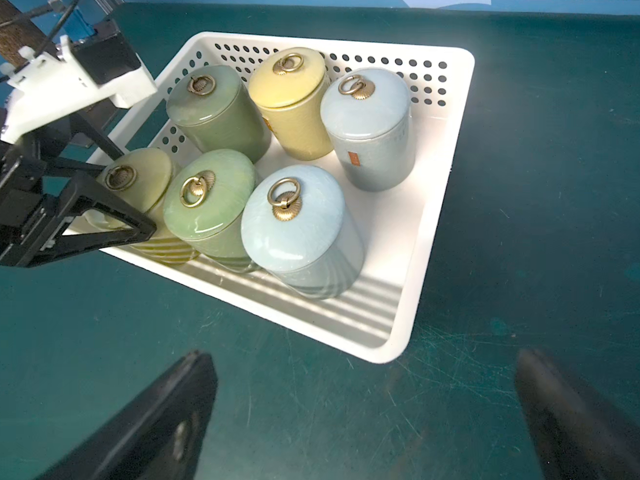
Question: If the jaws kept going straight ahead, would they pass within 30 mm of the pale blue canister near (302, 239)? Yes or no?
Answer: no

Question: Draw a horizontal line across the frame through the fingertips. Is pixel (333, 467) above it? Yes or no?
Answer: no

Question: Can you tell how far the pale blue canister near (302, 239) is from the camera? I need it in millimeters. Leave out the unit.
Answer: 229

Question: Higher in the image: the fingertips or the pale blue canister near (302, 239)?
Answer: the pale blue canister near (302, 239)

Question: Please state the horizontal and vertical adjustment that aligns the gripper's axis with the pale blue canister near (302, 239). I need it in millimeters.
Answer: left 40; down 41

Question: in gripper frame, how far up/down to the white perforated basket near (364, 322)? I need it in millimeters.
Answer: down 131

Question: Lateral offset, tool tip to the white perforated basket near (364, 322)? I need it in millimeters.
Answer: right 4

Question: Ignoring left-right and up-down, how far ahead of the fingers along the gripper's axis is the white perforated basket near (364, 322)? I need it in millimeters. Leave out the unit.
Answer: 143

